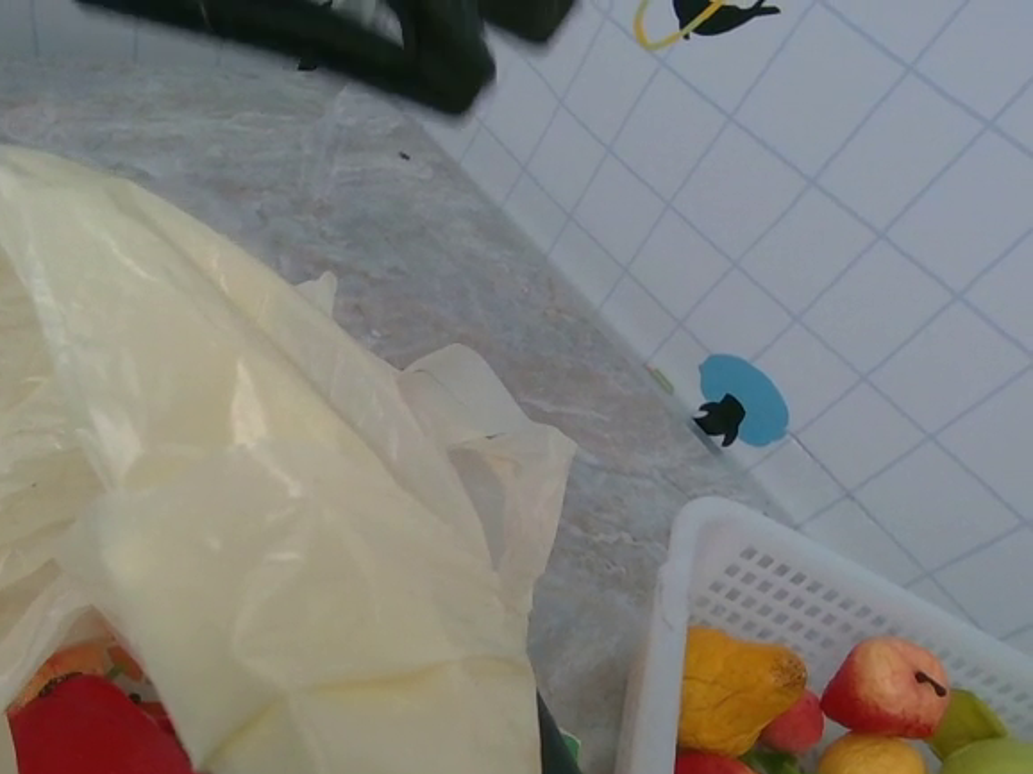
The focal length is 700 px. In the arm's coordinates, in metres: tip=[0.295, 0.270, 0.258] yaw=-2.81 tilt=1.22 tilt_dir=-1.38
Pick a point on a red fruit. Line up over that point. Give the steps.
Red fruit: at (796, 731)
Going straight down, the gripper lands: below the picture
Error right in the picture ≈ 0.264 m
Error up in the picture ≈ 0.095 m
Picture right, in the arm's axes = (cos(yaw), sin(yaw)) = (cos(-2.81), sin(-2.81)) = (-0.946, -0.326)
Picture up, in the arm's axes = (-sin(yaw), cos(yaw)) = (0.326, -0.946)
Move = error right × picture right + error up × picture up = 0.264 × (-0.946, -0.326) + 0.095 × (0.326, -0.946) = (-0.219, -0.176) m
Target = tip + move = (0.295, 0.270) + (-0.219, -0.176) = (0.076, 0.094) m
Distance to move = √((-0.219)² + (-0.176)²) = 0.281 m
Lined up to begin with (within 0.02 m)? 0.281 ≥ 0.02, so no
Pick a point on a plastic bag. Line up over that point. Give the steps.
Plastic bag: at (145, 433)
Going straight down, the gripper lands: below the picture
Error right in the picture ≈ -0.049 m
Error up in the picture ≈ 0.012 m
Picture right, in the arm's axes = (cos(yaw), sin(yaw)) = (cos(-2.81), sin(-2.81)) = (-0.946, -0.326)
Picture up, in the arm's axes = (-sin(yaw), cos(yaw)) = (0.326, -0.946)
Move = error right × picture right + error up × picture up = -0.049 × (-0.946, -0.326) + 0.012 × (0.326, -0.946) = (0.050, 0.005) m
Target = tip + move = (0.295, 0.270) + (0.050, 0.005) = (0.345, 0.275) m
Distance to move = √(0.050² + 0.005²) = 0.050 m
Lined up to begin with (within 0.02 m)? 0.050 ≥ 0.02, so no
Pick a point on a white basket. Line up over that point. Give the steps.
White basket: at (744, 576)
Going straight down, the gripper lands: below the picture
Error right in the picture ≈ 0.224 m
Error up in the picture ≈ 0.162 m
Picture right, in the arm's axes = (cos(yaw), sin(yaw)) = (cos(-2.81), sin(-2.81)) = (-0.946, -0.326)
Picture up, in the arm's axes = (-sin(yaw), cos(yaw)) = (0.326, -0.946)
Move = error right × picture right + error up × picture up = 0.224 × (-0.946, -0.326) + 0.162 × (0.326, -0.946) = (-0.159, -0.226) m
Target = tip + move = (0.295, 0.270) + (-0.159, -0.226) = (0.136, 0.044) m
Distance to move = √((-0.159)² + (-0.226)²) = 0.276 m
Lined up to begin with (within 0.02 m)? 0.276 ≥ 0.02, so no
